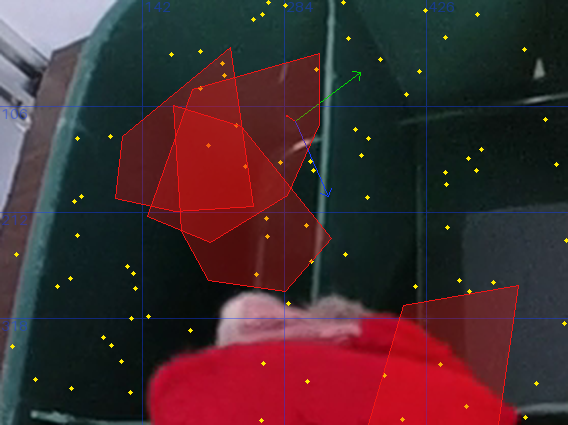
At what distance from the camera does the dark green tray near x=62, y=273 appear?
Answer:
15.2 cm.
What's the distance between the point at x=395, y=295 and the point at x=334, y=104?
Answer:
5.4 cm.
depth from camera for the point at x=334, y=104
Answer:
15.3 cm.
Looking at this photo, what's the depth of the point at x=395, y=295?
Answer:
17.5 cm.
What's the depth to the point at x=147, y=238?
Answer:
18.1 cm.
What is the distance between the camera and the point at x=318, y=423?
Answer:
7.7 cm.
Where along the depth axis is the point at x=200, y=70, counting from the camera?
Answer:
19.9 cm.
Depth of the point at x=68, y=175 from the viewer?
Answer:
15.9 cm.
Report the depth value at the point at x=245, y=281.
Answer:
21.8 cm.
